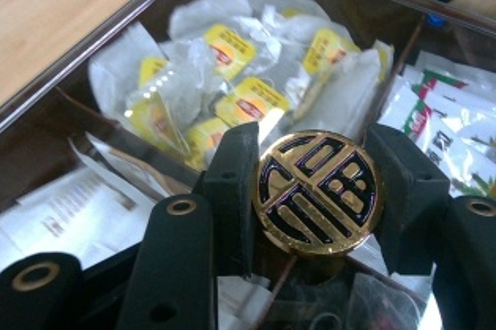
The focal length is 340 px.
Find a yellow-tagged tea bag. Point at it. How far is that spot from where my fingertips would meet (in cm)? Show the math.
Where the fingertips would meet: at (308, 163), depth ≈ 11.4 cm
Yellow-tagged tea bag: at (236, 51), depth ≈ 18.5 cm
Ahead = object depth - fingertip depth = 18.5 - 11.4 = 7.1 cm
Right of the fingertips ≈ -3.3 cm
Down from the fingertips ≈ -5.6 cm
Distance = sqrt(ahead^2 + right^2 + down^2) = sqrt(7.1^2 + (-3.3)^2 + (-5.6)^2) = 9.6 cm
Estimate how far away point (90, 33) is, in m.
0.157
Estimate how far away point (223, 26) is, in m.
0.190
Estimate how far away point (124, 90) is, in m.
0.153
